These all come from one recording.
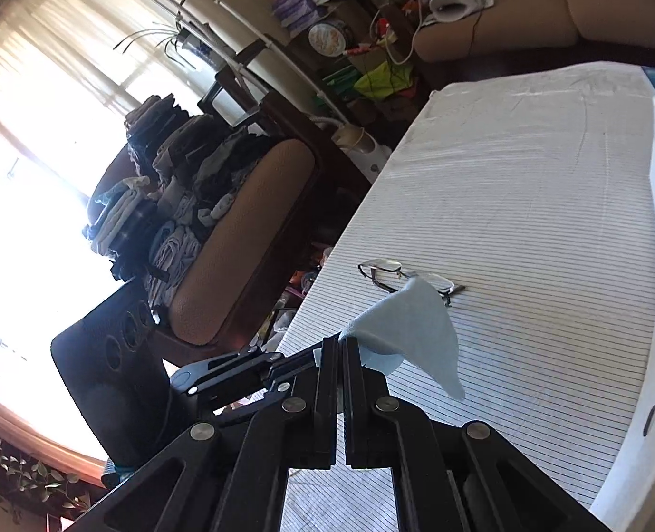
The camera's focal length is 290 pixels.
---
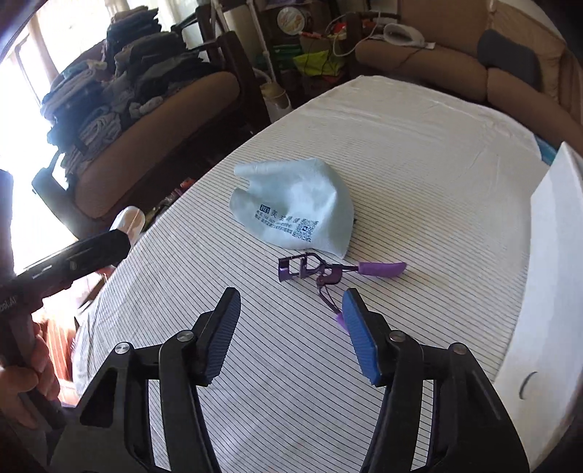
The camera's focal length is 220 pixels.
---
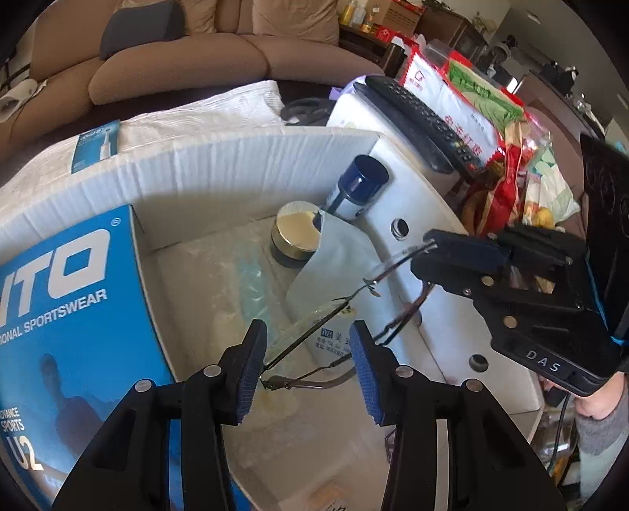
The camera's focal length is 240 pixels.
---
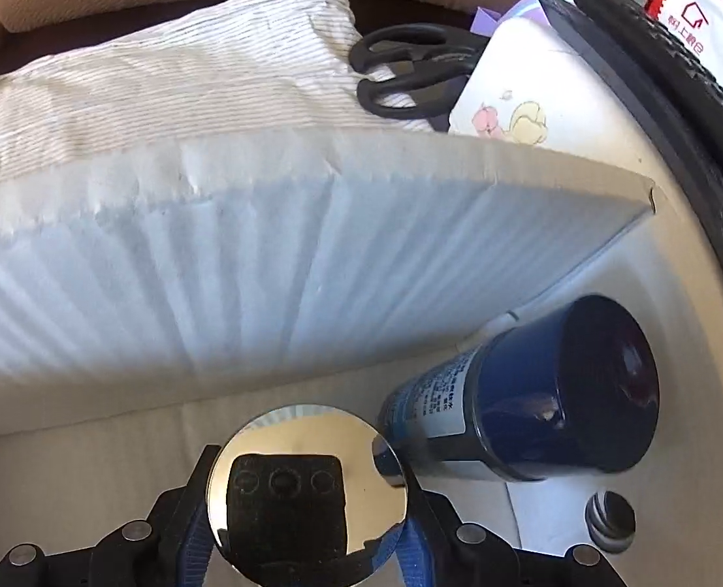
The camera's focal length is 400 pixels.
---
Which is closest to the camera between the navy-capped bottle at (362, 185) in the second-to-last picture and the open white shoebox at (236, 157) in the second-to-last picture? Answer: the open white shoebox
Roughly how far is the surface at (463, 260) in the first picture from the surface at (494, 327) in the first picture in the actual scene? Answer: about 83 mm
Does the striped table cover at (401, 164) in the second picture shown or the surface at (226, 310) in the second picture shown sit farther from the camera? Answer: the striped table cover at (401, 164) in the second picture shown
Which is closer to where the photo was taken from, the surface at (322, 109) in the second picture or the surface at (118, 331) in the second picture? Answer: the surface at (118, 331) in the second picture
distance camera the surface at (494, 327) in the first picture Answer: about 222 mm
